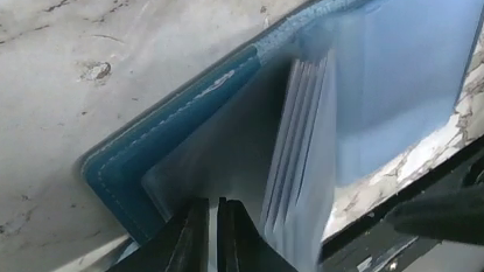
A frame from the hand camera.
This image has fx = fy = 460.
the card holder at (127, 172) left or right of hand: Left
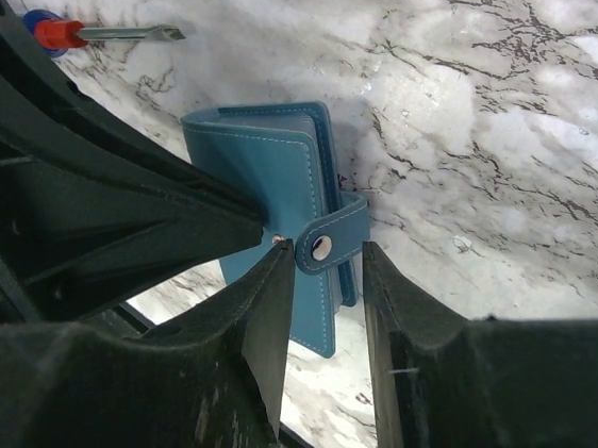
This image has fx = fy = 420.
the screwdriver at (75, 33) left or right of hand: Left
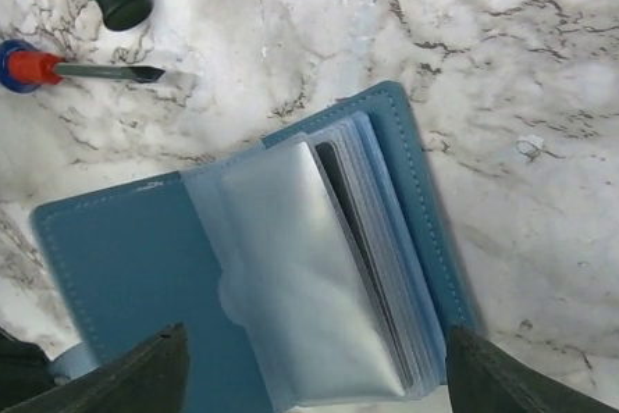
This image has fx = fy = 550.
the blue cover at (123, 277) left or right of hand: Left
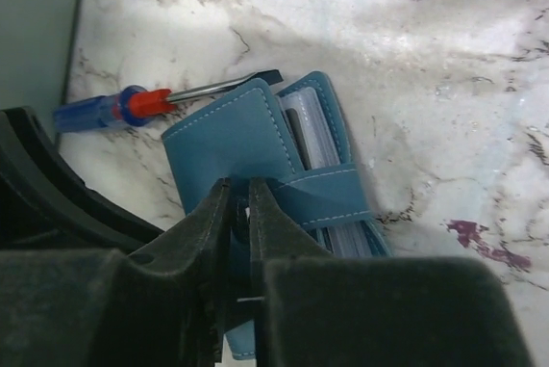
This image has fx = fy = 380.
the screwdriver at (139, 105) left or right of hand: Left
